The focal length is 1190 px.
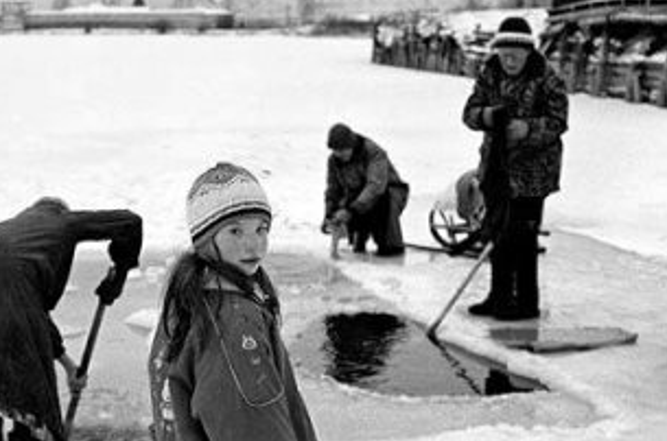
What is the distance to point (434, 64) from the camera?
3010 cm

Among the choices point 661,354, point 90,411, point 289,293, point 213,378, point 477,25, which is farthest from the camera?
point 477,25

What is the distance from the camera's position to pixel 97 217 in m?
3.99

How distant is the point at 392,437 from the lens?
4.97m

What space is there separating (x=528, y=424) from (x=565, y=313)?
2.23 meters

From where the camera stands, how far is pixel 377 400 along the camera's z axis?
550 cm

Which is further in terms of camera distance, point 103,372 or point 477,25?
point 477,25

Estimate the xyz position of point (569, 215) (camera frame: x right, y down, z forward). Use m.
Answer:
(2.15, -0.05, 11.05)

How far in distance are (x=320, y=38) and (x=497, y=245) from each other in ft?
212

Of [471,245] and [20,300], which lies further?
[471,245]

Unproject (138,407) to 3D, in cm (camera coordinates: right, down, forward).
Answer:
(-87, 83, 525)

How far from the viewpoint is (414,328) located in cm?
695

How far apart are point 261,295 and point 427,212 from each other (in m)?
9.10

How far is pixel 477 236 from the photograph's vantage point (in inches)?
363

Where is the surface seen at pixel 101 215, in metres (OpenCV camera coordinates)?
(-0.79, -0.02, 3.98)

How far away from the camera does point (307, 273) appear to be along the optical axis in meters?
8.35

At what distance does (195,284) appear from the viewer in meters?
2.05

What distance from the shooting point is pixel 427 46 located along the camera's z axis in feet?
102

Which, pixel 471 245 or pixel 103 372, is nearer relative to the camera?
pixel 103 372

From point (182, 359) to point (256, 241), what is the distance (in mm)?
276

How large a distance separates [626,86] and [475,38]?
3100 millimetres

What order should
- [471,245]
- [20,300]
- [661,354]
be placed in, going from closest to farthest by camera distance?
[20,300] → [661,354] → [471,245]

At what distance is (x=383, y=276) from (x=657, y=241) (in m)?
2.67
